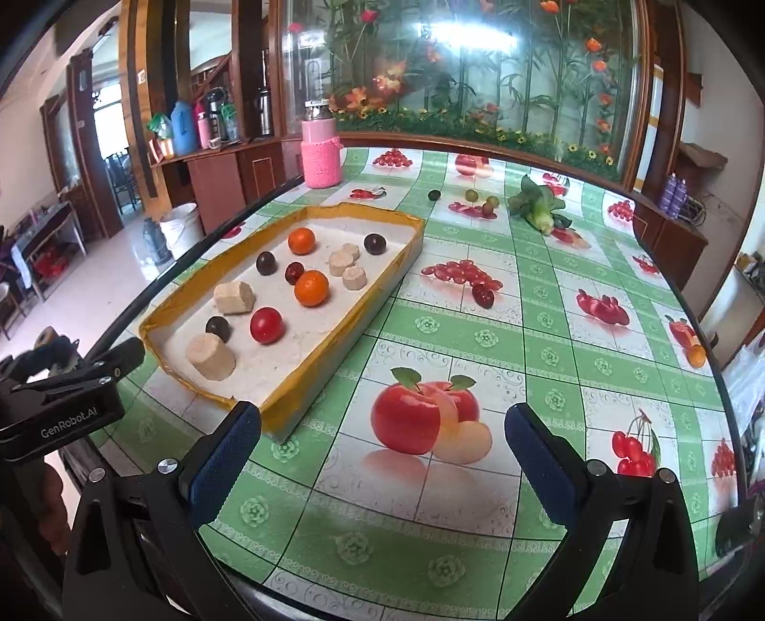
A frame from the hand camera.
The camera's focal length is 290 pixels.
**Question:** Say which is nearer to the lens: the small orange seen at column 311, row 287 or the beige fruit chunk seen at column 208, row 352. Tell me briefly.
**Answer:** Should be the beige fruit chunk.

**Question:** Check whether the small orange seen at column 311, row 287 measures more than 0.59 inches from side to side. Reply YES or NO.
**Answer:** YES

